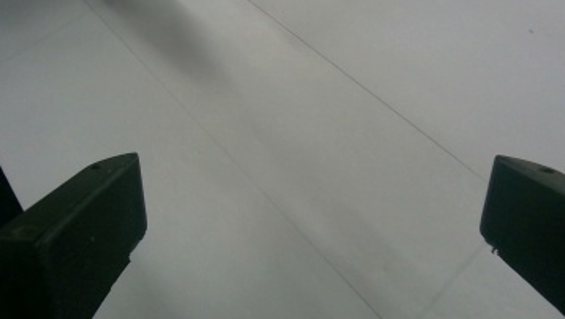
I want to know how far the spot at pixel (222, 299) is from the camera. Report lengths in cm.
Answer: Its depth is about 17.2 cm.
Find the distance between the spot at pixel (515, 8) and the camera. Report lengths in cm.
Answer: The spot at pixel (515, 8) sits about 23.8 cm away.
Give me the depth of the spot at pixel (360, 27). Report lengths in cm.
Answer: Roughly 24.0 cm from the viewpoint.
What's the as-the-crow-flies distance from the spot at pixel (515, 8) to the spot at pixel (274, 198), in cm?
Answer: approx 21.6 cm
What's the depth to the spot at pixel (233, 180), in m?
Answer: Looks like 0.198 m.
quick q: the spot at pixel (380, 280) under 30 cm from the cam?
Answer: yes
